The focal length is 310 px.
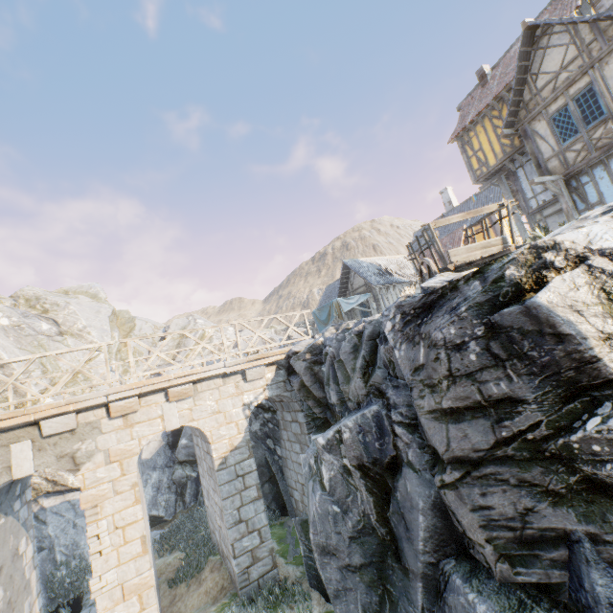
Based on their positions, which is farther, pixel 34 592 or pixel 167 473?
pixel 167 473

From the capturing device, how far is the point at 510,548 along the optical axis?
4.11 meters

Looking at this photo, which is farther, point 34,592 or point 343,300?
point 343,300

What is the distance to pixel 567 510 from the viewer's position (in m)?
3.73

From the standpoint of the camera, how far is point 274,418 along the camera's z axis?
12289mm

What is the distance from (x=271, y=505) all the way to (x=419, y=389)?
1085cm

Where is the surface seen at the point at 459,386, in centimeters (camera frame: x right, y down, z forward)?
(224, 117, 449)

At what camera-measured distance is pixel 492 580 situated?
171 inches

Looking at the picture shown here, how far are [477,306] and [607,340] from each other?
1377mm

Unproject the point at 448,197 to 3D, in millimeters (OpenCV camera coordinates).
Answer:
(13987, -10691, 30141)

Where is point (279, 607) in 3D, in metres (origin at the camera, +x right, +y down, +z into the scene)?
(-0.69, 7.64, 7.77)

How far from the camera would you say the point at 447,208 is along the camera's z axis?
99.5 ft

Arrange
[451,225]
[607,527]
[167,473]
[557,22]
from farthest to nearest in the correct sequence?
[451,225]
[167,473]
[557,22]
[607,527]

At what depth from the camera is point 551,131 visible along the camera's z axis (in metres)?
12.4

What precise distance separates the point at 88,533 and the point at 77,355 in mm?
20228

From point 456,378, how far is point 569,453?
1.45m

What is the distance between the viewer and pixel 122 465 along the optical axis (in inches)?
303

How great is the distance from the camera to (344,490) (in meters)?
6.57

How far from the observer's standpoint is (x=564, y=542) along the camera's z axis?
377 centimetres

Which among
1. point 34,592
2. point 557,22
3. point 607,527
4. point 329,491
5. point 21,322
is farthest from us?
point 21,322

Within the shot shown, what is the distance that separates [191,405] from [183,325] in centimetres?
2488

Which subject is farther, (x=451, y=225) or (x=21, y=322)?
(x=451, y=225)

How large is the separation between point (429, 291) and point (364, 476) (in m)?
3.98
